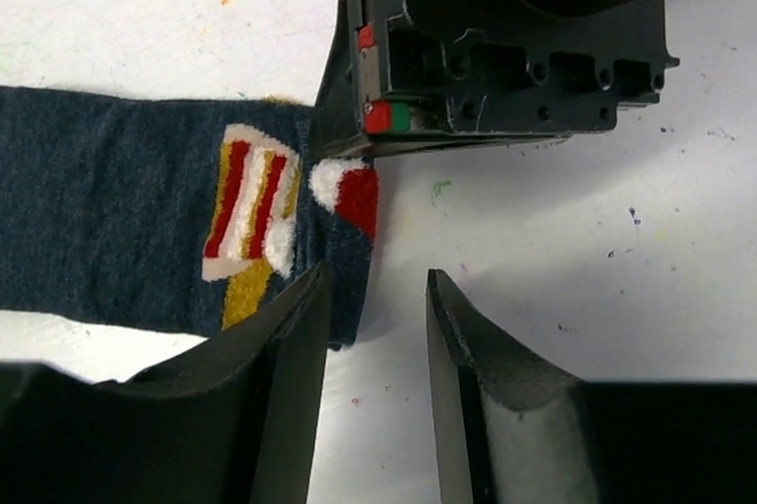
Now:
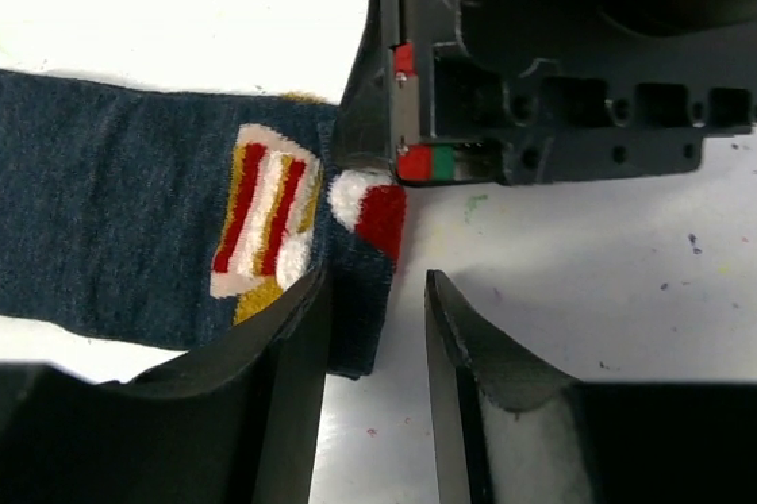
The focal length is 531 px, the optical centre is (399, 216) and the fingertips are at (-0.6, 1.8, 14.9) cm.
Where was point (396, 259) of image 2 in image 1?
[373, 238]
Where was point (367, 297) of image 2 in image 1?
[353, 273]
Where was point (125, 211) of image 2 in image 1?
[121, 207]
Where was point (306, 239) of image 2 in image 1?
[289, 224]
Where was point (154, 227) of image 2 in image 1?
[149, 220]
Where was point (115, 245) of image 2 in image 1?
[113, 237]
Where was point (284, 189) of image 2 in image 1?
[268, 181]
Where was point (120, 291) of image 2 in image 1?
[119, 279]
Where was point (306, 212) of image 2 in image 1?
[288, 200]
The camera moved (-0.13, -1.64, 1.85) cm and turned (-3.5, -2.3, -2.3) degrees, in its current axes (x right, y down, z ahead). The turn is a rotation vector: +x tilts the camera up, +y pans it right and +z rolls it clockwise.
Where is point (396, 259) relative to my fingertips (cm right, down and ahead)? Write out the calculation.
In image 1: (373, 238)
Lens distortion: small
Corrected for the turn = (373, 238) rotated by (3.5, 2.3, 2.3) degrees = (394, 205)
Parallax in y = 205 - 259 = -54 px
Pixels from centre = 205 - 216 = -11 px
Depth = (focal length · move down - pixels from centre · move ahead) / parallax = (531 · (-1.64) - (-11) · 1.85) / (-54) = (-870.84 - (-20.35)) / (-54) = -850.49 / (-54) = 15.7 cm
Right of the camera = (x - centre x) · depth / focal length = (396 - 399) · 15.7 / 531 = -0.1 cm
Down from the camera = (y - centre y) · depth / focal length = (259 - 216) · 15.7 / 531 = 1.3 cm
From the fingertips = (right, down, depth) - fingertips = (-0.1, 1.3, 15.7) - (-0.6, 1.8, 14.9) = (0.5, -0.5, 0.8) cm
Between the fingers? maybe
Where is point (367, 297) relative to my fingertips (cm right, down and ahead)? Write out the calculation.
In image 1: (353, 273)
Lens distortion: small
Corrected for the turn = (353, 273) rotated by (3.5, 2.3, 2.3) degrees = (373, 239)
Parallax in y = 239 - 297 = -58 px
Pixels from centre = 239 - 216 = 23 px
Depth = (focal length · move down - pixels from centre · move ahead) / parallax = (531 · (-1.64) - 23 · 1.85) / (-58) = (-870.84 - 42.55) / (-58) = -913.39 / (-58) = 15.7 cm
Right of the camera = (x - centre x) · depth / focal length = (367 - 399) · 15.7 / 531 = -0.9 cm
Down from the camera = (y - centre y) · depth / focal length = (297 - 216) · 15.7 / 531 = 2.4 cm
From the fingertips = (right, down, depth) - fingertips = (-0.9, 2.4, 15.7) - (-0.6, 1.8, 14.9) = (-0.3, 0.6, 0.8) cm
Between the fingers? maybe
